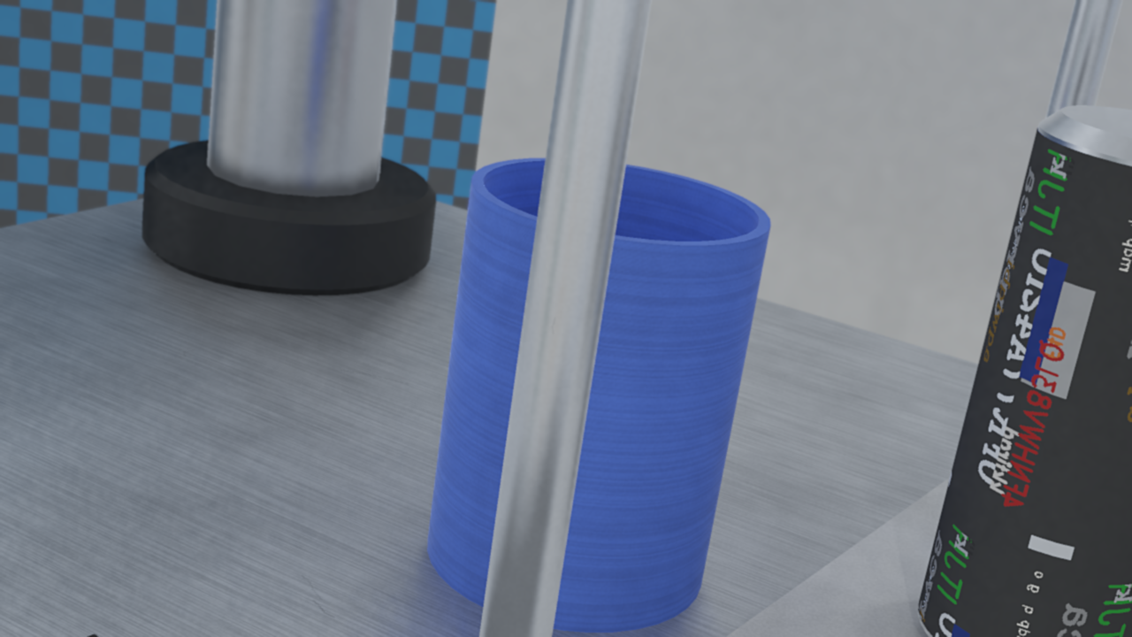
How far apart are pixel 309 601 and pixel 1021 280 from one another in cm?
19.1

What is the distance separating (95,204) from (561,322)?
2.399 m

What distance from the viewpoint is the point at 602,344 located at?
0.353 metres

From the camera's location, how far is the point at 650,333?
0.353 m

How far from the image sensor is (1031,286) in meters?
0.327

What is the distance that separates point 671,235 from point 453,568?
0.364ft

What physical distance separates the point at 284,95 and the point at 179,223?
66 millimetres

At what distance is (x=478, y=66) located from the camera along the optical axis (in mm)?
2513

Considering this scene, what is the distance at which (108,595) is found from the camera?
36.4cm

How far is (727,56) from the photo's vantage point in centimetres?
84.9

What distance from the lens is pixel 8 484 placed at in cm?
41.0

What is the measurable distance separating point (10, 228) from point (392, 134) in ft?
6.361

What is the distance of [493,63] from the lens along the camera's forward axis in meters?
0.929

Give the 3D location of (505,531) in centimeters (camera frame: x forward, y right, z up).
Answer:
(26.0, -1.1, -3.8)

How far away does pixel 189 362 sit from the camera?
50.9 centimetres

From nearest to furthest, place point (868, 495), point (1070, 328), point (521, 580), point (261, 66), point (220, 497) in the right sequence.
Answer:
point (521, 580), point (1070, 328), point (220, 497), point (868, 495), point (261, 66)

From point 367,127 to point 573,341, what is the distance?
376 mm

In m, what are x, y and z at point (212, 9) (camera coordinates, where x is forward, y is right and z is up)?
(2.415, -0.580, 0.508)

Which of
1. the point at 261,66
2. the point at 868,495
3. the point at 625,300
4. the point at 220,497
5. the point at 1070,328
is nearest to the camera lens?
the point at 1070,328

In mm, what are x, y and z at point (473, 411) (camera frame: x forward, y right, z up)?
(374, -24, -24)

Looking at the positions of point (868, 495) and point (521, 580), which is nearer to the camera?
point (521, 580)

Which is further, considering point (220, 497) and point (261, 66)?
point (261, 66)

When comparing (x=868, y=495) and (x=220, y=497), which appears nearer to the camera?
(x=220, y=497)
